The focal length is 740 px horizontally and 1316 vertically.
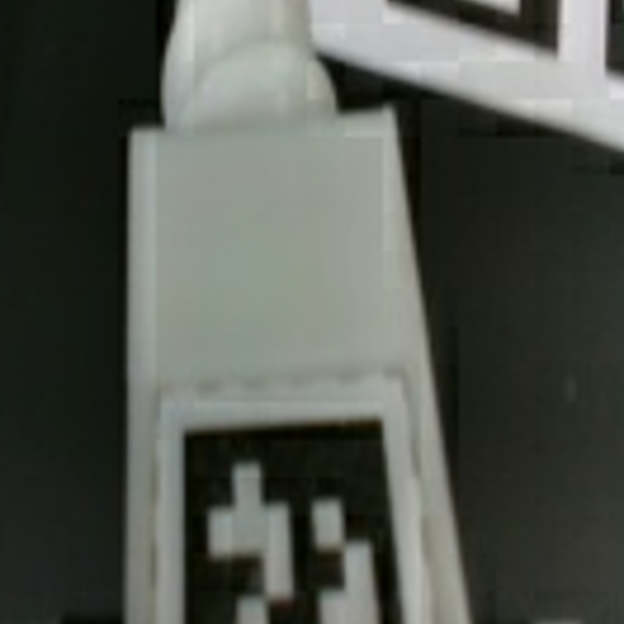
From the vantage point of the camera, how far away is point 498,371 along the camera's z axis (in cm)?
19.8

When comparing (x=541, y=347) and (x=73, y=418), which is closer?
(x=73, y=418)

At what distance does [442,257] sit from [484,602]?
5.0cm

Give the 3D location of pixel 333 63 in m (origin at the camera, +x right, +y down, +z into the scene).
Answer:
(0.006, -0.037, 0.198)

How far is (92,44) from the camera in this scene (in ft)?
0.614

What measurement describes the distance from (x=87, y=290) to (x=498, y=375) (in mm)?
105

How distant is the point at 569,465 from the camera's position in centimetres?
19.9

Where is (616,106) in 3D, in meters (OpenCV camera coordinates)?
(0.082, -0.031, 0.211)

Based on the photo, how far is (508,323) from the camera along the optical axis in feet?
0.654

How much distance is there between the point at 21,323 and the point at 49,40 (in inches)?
1.65

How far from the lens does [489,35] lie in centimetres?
20.6

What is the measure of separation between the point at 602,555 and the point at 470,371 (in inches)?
1.64

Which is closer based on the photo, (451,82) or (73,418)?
(73,418)

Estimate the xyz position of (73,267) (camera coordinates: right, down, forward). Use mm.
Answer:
(-59, -6, 181)

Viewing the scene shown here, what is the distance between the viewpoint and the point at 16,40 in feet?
0.602

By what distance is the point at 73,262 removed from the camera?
0.594 ft

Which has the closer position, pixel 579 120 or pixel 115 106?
pixel 115 106

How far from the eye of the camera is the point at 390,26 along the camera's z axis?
0.201 m

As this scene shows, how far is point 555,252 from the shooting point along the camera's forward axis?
20.4 centimetres

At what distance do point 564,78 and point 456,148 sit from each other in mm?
33

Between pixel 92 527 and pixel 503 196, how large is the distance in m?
0.116
